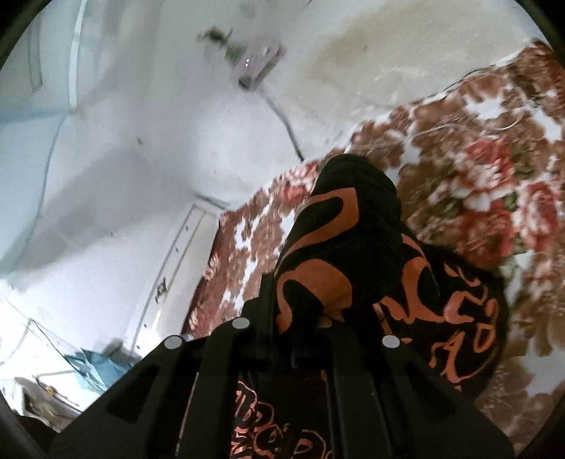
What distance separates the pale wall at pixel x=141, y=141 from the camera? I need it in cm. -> 97cm.
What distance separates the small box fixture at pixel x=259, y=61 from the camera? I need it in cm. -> 47cm.
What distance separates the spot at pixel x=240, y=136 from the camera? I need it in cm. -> 79cm.
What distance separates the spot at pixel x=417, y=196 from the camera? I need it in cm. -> 41cm.
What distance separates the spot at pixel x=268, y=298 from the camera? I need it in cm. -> 9cm.
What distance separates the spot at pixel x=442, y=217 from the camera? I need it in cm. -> 35cm.
